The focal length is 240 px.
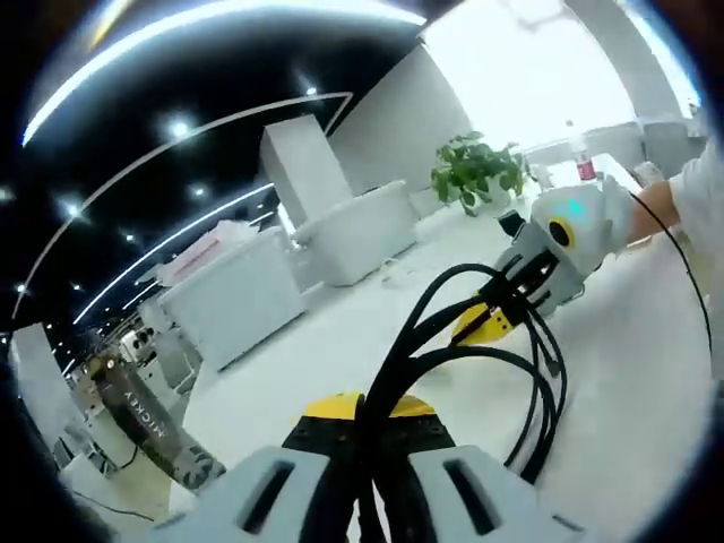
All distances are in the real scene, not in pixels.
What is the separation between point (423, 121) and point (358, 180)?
184.5 cm

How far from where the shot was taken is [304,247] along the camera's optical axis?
2.648 feet

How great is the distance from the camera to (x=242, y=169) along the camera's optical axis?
3546mm

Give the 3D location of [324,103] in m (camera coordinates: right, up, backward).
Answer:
(-0.709, 2.651, -2.929)

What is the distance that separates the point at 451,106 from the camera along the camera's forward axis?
81.71 inches

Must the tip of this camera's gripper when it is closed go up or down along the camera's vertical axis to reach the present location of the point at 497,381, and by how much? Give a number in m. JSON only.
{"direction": "down", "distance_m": 0.053}

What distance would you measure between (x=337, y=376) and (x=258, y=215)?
5.579 m

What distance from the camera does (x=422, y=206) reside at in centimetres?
150.7

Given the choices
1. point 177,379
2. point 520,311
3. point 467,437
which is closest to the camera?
point 467,437

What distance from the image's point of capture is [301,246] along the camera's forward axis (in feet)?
2.628

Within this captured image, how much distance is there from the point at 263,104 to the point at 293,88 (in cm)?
43.6

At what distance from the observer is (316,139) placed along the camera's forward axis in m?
2.833

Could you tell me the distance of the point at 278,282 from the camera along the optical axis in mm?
662

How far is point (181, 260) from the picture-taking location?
546mm

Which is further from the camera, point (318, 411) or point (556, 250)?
point (556, 250)

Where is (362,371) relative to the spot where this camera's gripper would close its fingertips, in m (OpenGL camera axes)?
(-0.008, -0.086, -0.196)

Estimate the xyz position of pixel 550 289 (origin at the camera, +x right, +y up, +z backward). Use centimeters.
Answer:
(15.9, -1.2, -16.6)

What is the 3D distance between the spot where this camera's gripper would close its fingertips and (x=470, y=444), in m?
0.125

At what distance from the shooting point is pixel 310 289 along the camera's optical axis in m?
1.045

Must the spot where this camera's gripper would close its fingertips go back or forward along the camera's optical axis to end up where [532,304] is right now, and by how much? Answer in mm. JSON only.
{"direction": "forward", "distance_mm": 49}

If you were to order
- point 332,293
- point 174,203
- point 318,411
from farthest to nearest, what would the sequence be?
point 174,203 → point 332,293 → point 318,411

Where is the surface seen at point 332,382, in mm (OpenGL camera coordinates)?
(-56, -158, -324)

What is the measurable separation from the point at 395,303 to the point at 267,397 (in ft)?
1.018

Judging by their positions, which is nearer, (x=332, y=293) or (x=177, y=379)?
(x=332, y=293)

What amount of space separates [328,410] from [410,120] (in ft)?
10.891

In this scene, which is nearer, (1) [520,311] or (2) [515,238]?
(1) [520,311]

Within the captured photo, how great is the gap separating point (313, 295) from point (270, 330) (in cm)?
26.5
